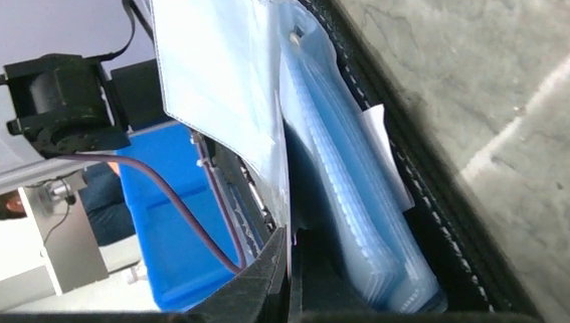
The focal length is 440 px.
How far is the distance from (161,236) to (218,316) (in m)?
0.531

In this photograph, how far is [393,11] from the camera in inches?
2.84

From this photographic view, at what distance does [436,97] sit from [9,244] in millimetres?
3510

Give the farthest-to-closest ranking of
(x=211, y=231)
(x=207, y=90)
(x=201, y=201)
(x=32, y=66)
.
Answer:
(x=201, y=201) > (x=211, y=231) > (x=32, y=66) > (x=207, y=90)

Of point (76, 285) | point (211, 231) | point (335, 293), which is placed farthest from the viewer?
point (76, 285)

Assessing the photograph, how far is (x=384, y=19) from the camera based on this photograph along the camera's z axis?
0.075 metres

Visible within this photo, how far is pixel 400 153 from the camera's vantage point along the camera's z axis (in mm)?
80

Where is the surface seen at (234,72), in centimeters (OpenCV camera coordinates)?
(-1.5, -2.7, 13.6)

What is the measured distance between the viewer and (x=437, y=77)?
0.066 m

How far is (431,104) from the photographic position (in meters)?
0.070

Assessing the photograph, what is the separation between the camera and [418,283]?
0.073m

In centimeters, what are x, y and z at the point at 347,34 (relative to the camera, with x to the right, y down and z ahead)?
(1.3, -2.6, 9.0)

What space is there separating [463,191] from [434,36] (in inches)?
0.97

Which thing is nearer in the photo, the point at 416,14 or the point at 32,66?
the point at 416,14

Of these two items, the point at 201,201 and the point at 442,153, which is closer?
the point at 442,153

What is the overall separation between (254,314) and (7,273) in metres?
3.464

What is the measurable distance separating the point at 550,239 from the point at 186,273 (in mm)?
532

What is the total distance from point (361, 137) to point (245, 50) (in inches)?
2.10

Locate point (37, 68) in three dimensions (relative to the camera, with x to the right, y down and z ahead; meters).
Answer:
(-0.213, -0.079, 0.392)

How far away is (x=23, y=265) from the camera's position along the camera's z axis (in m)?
2.958

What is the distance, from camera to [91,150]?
16.63 inches

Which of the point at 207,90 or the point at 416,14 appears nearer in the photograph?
the point at 416,14

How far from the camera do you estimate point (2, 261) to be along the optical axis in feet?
9.706
